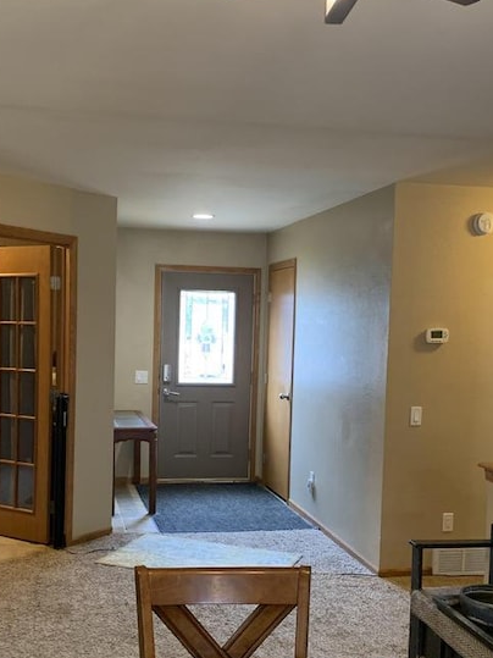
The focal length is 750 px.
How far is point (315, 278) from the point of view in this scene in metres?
5.84

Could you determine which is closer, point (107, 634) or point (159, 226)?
point (107, 634)

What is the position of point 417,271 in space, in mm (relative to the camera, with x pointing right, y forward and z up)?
(1019, 4567, 337)

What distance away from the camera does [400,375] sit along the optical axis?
456cm

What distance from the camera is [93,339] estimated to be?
501cm

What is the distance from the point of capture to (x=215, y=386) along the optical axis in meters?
7.14

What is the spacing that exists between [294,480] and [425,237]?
2.52 m

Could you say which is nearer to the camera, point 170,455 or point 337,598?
point 337,598

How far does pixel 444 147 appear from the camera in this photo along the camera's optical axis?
145 inches

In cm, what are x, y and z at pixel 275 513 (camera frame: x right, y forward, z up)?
(23, 605, -151)

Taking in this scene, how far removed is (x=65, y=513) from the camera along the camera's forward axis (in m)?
4.88

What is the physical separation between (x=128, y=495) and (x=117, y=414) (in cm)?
72

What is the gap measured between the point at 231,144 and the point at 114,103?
0.80 metres

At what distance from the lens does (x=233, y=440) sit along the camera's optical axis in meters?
7.21

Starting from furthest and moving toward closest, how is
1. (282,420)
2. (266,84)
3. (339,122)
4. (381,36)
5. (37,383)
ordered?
(282,420) → (37,383) → (339,122) → (266,84) → (381,36)

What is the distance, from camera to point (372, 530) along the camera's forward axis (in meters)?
4.65

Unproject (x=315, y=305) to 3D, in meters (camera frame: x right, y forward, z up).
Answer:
(0.53, 5.81, 0.17)

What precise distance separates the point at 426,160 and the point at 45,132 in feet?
6.31

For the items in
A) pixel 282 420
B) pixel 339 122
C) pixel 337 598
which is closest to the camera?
pixel 339 122

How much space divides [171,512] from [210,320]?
200cm

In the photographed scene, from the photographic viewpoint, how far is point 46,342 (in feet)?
15.9

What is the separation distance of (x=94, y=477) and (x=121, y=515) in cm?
83

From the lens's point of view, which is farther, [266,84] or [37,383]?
[37,383]
